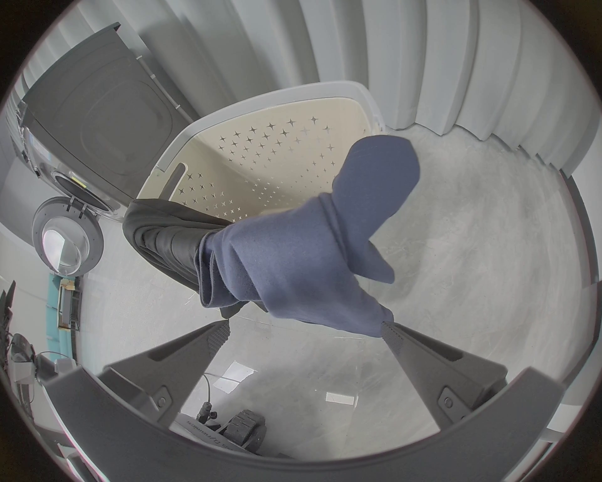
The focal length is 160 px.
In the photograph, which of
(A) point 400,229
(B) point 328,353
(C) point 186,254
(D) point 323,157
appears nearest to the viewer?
(C) point 186,254

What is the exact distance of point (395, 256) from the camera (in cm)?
40.6

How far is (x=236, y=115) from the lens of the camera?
0.25 metres

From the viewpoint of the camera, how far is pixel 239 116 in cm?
25.1

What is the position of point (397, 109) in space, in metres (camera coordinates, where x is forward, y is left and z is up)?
(0.470, -0.373, 0.509)

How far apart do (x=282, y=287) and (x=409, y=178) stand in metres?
0.11

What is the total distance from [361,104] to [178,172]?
0.37 meters

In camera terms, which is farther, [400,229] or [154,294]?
[154,294]

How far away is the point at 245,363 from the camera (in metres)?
0.40

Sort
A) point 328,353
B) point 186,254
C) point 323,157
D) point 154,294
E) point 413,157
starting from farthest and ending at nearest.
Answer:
1. point 154,294
2. point 328,353
3. point 323,157
4. point 186,254
5. point 413,157

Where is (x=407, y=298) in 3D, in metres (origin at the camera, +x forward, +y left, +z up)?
(0.358, -0.269, -0.148)

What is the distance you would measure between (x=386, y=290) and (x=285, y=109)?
0.45m

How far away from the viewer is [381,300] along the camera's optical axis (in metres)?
0.38

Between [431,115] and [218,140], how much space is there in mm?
792

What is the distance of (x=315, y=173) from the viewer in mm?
360

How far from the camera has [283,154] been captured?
1.068 feet

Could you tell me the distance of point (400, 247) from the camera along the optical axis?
0.41 metres

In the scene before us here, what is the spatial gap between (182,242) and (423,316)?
512mm

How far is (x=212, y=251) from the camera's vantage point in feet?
0.45

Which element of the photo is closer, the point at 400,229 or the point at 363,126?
the point at 363,126

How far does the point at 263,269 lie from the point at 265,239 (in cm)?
1.8

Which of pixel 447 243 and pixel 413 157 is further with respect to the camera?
pixel 447 243

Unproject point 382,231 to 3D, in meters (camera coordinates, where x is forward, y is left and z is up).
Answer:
(0.442, -0.235, 0.027)
